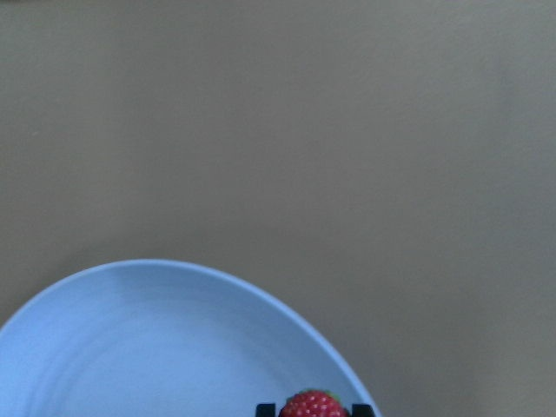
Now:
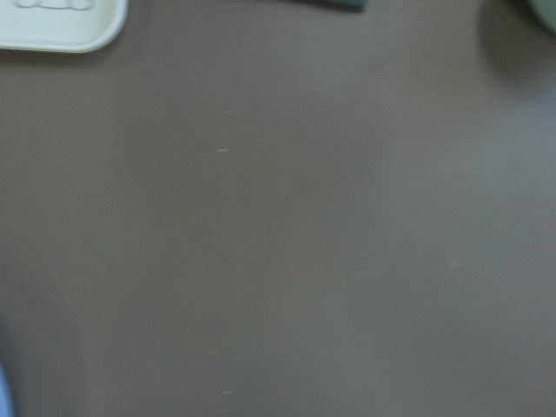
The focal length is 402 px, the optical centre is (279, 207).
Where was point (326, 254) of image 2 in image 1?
out of view
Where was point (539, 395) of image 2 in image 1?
out of view
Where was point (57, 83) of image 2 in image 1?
out of view
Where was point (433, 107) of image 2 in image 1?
out of view
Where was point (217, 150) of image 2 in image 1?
out of view
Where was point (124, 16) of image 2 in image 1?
out of view
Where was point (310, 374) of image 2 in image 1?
out of view
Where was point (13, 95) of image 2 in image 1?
out of view
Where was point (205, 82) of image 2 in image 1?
out of view
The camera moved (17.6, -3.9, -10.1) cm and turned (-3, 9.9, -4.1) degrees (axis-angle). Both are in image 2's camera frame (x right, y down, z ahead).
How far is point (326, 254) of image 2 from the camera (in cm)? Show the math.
In image 1: out of view, so can't triangulate
Estimated depth: about 29.5 cm
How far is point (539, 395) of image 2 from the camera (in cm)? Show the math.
In image 1: out of view, so can't triangulate
Estimated depth: about 28.8 cm
